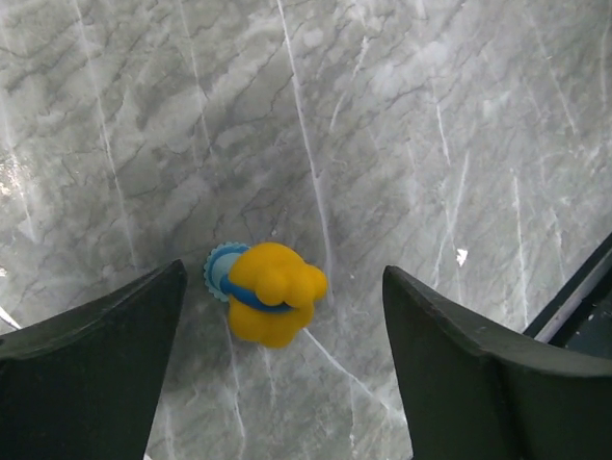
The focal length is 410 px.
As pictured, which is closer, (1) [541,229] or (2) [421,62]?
(2) [421,62]

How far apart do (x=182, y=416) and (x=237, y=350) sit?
0.033 m

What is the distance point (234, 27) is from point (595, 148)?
0.800ft

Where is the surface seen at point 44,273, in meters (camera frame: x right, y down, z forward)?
(-0.089, 0.015, 0.135)

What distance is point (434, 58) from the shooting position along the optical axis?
0.200 metres

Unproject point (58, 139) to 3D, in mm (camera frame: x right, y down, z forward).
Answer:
(-83, -30, 133)

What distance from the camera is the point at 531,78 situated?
0.231 m

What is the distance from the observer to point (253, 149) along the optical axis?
0.163 m

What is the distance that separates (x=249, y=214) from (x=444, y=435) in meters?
0.107

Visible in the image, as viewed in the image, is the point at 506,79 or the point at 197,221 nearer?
the point at 197,221

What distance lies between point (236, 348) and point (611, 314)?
0.272m

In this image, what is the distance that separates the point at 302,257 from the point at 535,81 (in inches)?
6.85

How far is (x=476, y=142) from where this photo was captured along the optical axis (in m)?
0.217

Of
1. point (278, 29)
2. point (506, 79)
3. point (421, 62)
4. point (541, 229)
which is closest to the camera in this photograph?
point (278, 29)

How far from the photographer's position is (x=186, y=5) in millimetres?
147

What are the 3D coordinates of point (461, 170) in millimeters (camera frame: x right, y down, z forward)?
(82, -31, 215)

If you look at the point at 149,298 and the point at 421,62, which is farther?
the point at 421,62

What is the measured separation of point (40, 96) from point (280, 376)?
0.141m

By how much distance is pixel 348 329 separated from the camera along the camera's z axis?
7.60 inches

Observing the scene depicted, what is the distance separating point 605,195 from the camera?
0.899ft

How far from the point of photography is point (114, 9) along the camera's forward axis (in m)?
0.137

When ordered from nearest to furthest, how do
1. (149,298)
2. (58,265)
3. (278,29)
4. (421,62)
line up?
(149,298), (58,265), (278,29), (421,62)

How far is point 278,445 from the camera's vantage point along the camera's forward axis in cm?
18.3
